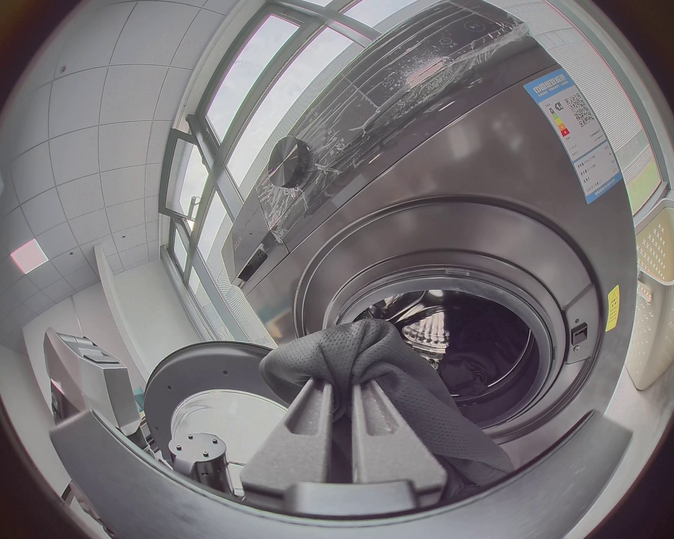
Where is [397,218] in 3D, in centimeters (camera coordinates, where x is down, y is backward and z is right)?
(-4.9, -16.5, 5.7)

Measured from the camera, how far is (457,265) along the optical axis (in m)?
0.155

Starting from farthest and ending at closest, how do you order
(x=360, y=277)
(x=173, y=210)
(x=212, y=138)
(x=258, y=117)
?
1. (x=173, y=210)
2. (x=212, y=138)
3. (x=258, y=117)
4. (x=360, y=277)

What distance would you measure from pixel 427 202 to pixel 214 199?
217.2 centimetres

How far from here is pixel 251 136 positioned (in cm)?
118.1

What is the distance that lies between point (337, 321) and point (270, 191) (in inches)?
7.99

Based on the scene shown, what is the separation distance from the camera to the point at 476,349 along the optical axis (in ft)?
1.014

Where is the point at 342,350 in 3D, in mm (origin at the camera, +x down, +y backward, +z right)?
(34, -73, 2)

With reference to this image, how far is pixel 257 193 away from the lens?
0.245m

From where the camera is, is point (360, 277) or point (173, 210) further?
point (173, 210)

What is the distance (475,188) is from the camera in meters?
0.119

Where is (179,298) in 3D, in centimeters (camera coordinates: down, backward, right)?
(58.5, -288.3, -312.3)

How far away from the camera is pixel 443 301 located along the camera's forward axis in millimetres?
447

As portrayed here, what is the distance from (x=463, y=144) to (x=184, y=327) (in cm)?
420.9

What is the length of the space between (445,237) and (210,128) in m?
2.289

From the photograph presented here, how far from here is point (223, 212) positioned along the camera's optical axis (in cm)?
161.4

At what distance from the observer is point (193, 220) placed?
2.017m

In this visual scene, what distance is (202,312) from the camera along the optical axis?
9.966 feet

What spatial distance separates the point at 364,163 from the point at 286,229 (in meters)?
0.127

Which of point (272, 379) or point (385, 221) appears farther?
point (385, 221)

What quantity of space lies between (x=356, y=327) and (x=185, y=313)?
417.5 cm

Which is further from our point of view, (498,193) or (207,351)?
(207,351)

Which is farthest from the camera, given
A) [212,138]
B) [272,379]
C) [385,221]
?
[212,138]
